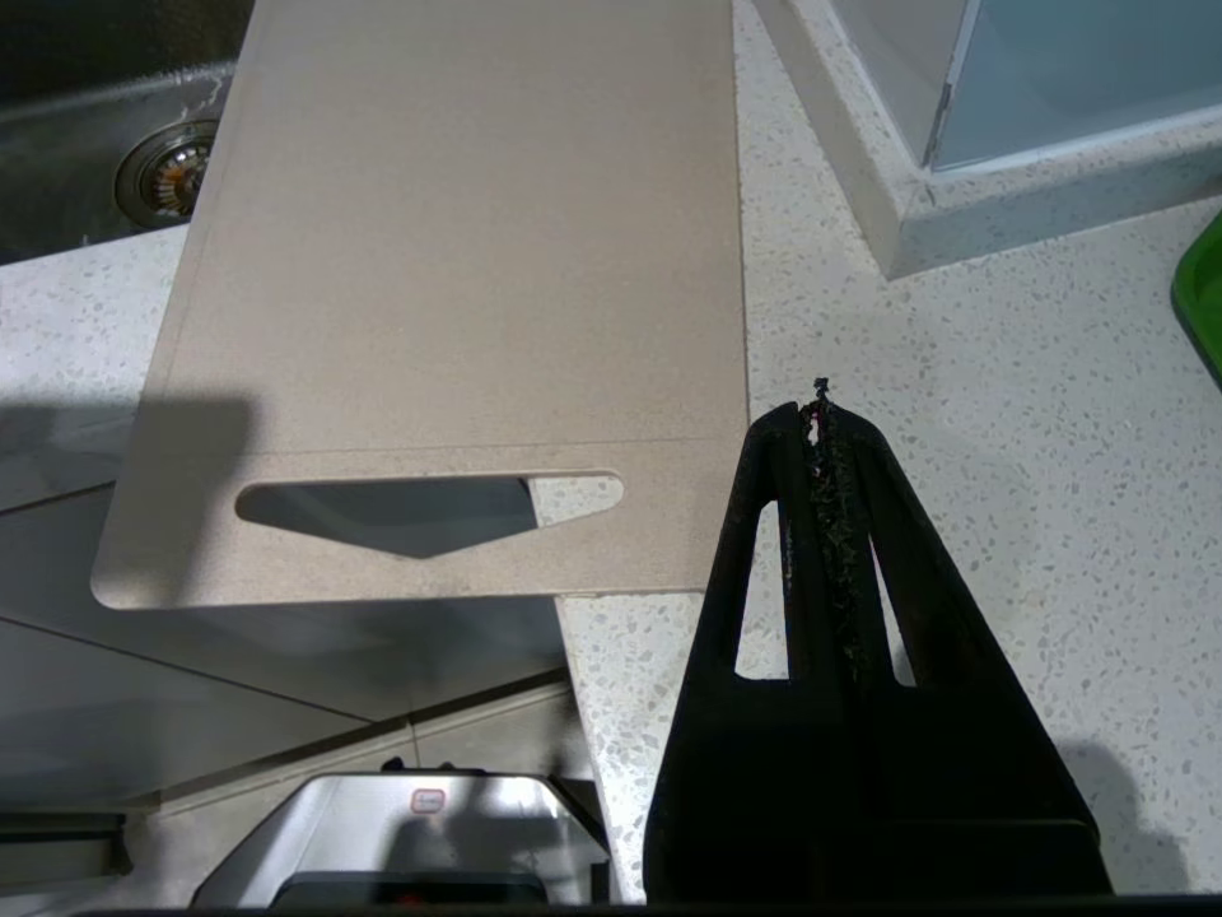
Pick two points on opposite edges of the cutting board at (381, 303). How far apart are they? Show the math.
Real size ≈ 25.0 cm
Edge pixels: (169, 303), (741, 303)
Apparent size = 741 − 169 = 572 px
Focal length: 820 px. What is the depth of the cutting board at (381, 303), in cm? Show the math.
Depth = focal length × real size / apparent size = 820 × 25.0 / 572 = 35.8 cm
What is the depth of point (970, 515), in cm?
31.1
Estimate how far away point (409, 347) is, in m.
0.344
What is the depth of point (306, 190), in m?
0.381
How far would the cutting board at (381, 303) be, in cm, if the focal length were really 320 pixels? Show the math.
Depth = focal length × real size / apparent size = 320 × 25.0 / 572 = 14.0 cm
